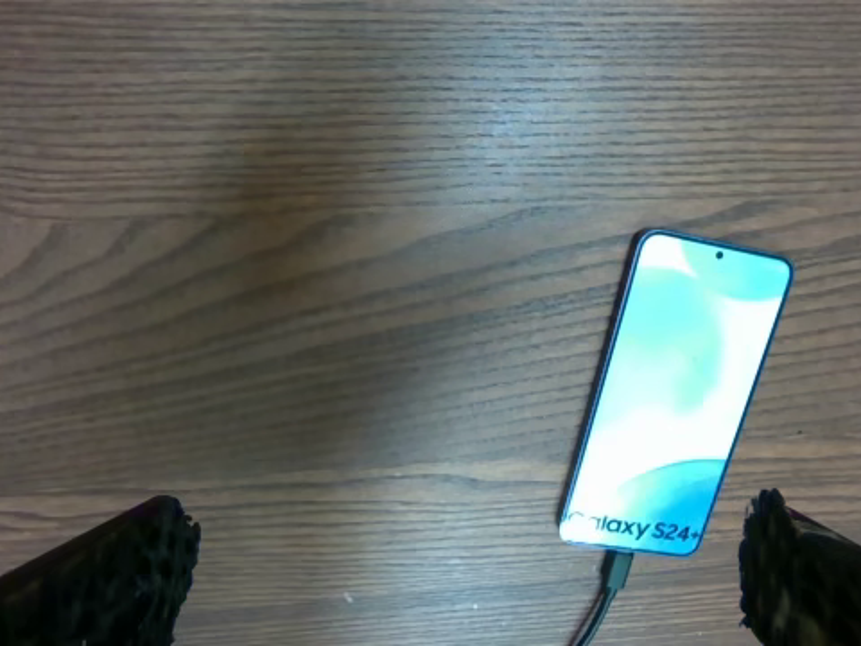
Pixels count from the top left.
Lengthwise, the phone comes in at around 15.8 cm.
